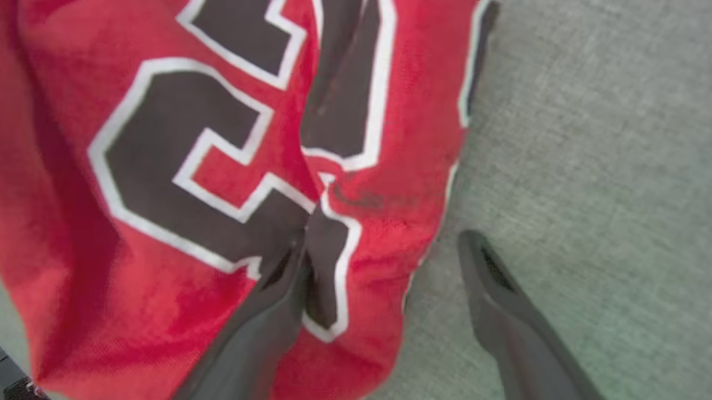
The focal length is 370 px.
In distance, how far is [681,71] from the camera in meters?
0.082

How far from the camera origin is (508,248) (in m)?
0.093

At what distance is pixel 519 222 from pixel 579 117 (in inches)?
1.17

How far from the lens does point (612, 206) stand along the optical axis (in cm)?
8.6

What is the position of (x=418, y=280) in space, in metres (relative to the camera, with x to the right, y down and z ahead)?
(0.017, 0.022, 0.100)

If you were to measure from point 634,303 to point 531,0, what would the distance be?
3.17 inches

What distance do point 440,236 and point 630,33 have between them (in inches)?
2.68

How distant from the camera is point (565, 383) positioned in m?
0.059

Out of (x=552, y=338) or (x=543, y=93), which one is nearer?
(x=552, y=338)

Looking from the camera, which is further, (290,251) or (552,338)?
(290,251)

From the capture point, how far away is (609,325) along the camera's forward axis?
0.281 feet

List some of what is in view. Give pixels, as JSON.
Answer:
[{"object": "crumpled red shirt", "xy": [37, 140]}]

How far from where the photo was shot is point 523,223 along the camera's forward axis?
9.2cm

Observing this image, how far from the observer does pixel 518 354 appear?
2.63 inches

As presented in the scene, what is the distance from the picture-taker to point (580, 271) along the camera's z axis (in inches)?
3.44

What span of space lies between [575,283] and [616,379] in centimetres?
2.7

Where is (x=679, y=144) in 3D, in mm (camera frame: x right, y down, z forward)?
(77, -14, 81)
